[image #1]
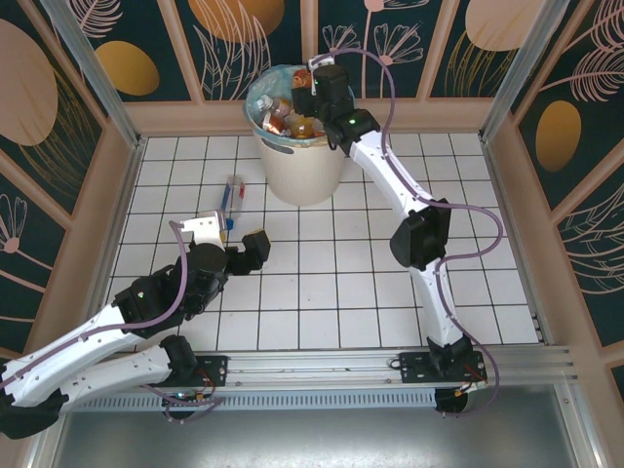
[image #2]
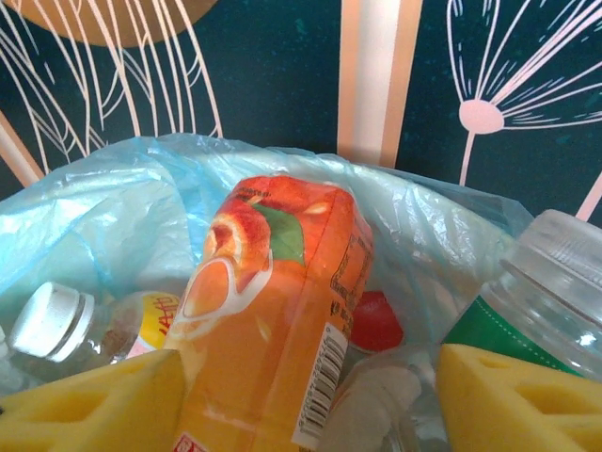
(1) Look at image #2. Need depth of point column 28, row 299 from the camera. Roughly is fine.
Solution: approximately 16 cm
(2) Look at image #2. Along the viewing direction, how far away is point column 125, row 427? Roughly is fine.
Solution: approximately 7 cm
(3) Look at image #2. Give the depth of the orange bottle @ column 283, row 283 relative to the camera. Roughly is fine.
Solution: approximately 10 cm
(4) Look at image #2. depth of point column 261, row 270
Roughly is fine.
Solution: approximately 10 cm
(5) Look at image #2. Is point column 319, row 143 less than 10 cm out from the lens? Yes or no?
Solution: no
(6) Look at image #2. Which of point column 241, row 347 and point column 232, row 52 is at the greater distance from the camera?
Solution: point column 232, row 52
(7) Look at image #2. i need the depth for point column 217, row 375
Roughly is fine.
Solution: approximately 9 cm
